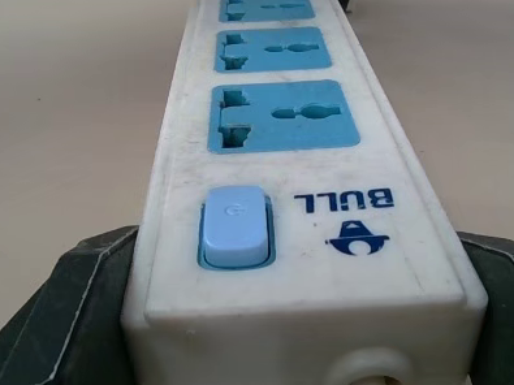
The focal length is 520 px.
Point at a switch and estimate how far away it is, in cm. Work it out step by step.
Pixel: (236, 229)
Edges: (203, 226), (267, 226)
Span in pixels = 267 - 203 = 64 px
Actual span ≈ 1.0 cm
Distance = focal length · actual span / span in pixels = 520 · 1.0 / 64 = 8.1 cm
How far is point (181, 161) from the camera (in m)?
0.106
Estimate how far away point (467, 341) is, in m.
0.077
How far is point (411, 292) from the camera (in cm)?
7.5
